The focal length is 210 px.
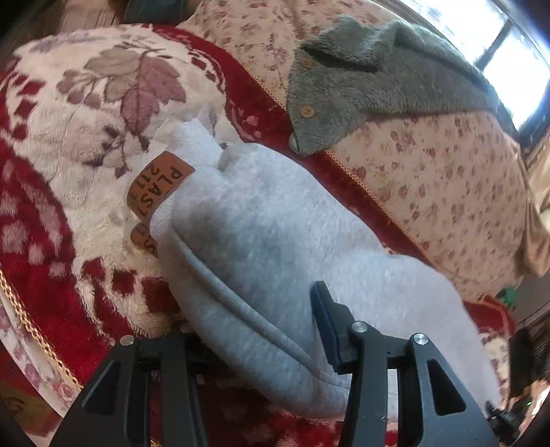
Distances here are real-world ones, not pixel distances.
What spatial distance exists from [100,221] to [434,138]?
0.636 meters

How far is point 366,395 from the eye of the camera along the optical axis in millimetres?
44

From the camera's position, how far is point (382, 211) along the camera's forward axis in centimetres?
42.0

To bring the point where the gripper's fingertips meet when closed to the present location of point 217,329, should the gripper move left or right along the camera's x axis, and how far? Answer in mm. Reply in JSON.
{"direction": "left", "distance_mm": 25}

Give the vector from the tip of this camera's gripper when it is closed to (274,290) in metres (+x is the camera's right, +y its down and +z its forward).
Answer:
(0.001, -0.007, -0.032)

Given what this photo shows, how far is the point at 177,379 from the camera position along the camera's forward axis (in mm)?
51

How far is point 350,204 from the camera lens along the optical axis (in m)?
0.407

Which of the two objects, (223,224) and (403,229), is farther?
(403,229)

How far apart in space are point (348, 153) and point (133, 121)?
1.272 feet

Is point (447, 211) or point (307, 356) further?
point (447, 211)

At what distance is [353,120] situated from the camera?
1.174ft

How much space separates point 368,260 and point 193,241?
0.475 feet

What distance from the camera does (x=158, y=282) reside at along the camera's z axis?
13.2cm

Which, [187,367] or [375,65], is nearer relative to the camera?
[187,367]

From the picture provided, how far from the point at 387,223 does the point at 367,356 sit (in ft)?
1.406

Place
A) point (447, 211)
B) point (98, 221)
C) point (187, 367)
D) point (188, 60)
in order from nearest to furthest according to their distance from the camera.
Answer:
1. point (187, 367)
2. point (98, 221)
3. point (188, 60)
4. point (447, 211)

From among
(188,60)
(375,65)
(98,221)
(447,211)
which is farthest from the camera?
(447,211)

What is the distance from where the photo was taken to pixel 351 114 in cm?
34.6

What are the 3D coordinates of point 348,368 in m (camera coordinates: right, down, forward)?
(0.028, 0.052, 0.064)

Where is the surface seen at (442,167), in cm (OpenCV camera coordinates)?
(42.6, -16.0, 38.9)

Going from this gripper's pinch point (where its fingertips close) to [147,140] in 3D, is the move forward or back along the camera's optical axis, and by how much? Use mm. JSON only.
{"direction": "forward", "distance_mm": 64}

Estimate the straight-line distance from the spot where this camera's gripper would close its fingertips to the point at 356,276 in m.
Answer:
0.069

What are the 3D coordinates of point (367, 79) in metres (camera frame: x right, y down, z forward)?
(0.195, -0.314, 0.321)

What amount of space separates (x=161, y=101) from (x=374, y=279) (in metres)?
0.304

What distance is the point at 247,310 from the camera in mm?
88

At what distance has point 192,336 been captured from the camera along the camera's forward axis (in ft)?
0.259

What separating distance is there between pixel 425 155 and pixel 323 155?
0.271 meters
